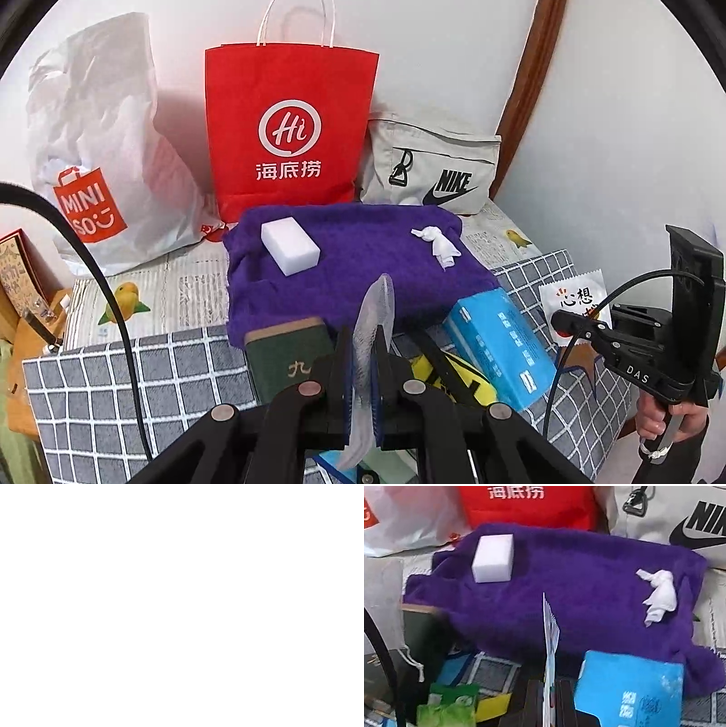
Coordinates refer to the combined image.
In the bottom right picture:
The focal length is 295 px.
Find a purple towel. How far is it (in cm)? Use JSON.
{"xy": [581, 585], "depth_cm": 38.6}
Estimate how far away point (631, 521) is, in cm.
39.0
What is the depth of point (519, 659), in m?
0.309
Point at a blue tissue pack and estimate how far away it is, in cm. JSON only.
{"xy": [630, 705], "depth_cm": 20.7}
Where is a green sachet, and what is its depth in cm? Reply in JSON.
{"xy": [448, 723], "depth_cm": 22.8}
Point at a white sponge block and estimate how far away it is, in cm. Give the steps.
Pixel: (492, 557)
Endpoints: (473, 558), (513, 558)
Size in pixels = 513 - 473 = 40 px
Real size ≈ 5.6 cm
Distance = focal length * real size / size in pixels = 295 * 5.6 / 40 = 41.3 cm
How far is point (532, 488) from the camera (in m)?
0.413
